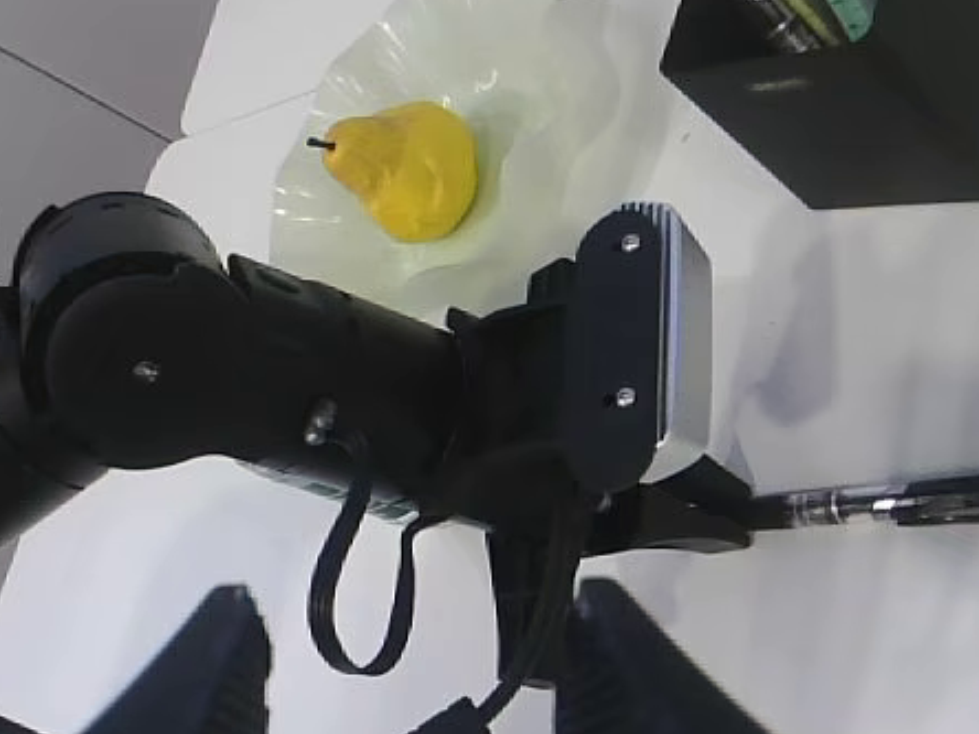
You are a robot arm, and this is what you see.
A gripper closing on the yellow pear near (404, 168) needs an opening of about seven centimetres.
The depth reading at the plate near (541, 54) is fifty-six centimetres.
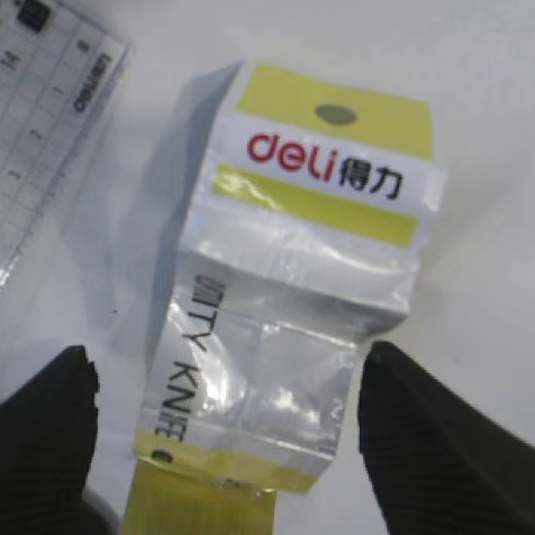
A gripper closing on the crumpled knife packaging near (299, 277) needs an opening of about four centimetres.
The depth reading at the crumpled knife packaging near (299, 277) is nine centimetres.
